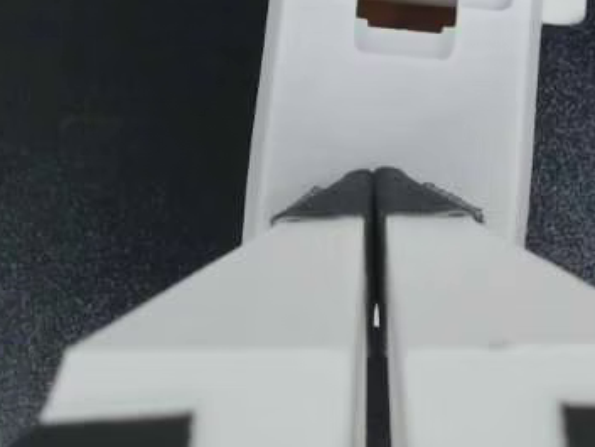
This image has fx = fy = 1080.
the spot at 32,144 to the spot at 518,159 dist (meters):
0.09
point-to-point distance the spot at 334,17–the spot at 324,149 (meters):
0.02
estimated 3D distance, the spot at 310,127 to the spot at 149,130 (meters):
0.04
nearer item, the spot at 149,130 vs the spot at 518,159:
spot at 518,159
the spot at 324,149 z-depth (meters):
0.16
